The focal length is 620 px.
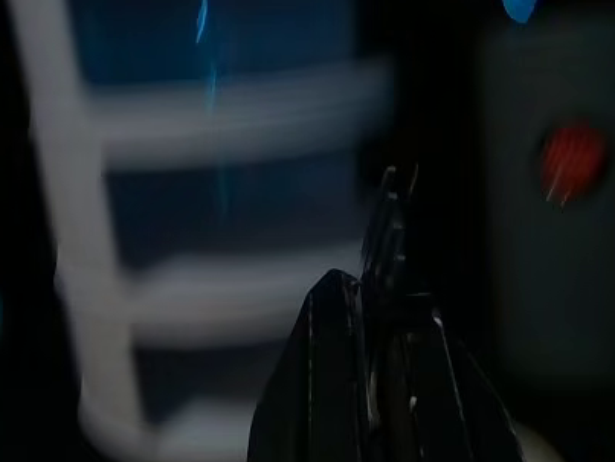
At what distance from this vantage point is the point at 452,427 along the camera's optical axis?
2.88 inches

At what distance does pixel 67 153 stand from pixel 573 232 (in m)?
0.307

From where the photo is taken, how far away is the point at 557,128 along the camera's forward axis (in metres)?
0.374

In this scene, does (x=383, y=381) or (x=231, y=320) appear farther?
(x=231, y=320)

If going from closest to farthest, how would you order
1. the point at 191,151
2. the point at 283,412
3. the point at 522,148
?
the point at 283,412 < the point at 191,151 < the point at 522,148

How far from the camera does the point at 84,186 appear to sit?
33.3cm

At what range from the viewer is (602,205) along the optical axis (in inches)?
14.99

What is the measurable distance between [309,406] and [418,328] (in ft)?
0.064

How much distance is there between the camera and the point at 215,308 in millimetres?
341

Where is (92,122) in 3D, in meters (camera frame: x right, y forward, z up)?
(-0.112, 0.318, 0.057)

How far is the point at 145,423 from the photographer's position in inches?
14.79

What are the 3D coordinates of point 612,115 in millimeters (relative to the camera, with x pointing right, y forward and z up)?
(182, 364, 69)

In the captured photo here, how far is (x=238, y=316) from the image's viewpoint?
341 mm

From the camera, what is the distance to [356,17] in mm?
462

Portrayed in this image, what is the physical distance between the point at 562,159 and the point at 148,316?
263 millimetres

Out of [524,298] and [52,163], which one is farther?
[524,298]

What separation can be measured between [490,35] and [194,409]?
30.6 centimetres

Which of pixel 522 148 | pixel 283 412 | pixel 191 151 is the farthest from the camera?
pixel 522 148

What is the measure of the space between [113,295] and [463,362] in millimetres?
295

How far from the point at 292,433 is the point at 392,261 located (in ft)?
0.113

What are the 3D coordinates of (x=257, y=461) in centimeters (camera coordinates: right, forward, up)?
(-0.6, 7.2, -2.6)

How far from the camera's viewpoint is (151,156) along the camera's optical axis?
0.346m

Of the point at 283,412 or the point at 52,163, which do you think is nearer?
the point at 283,412
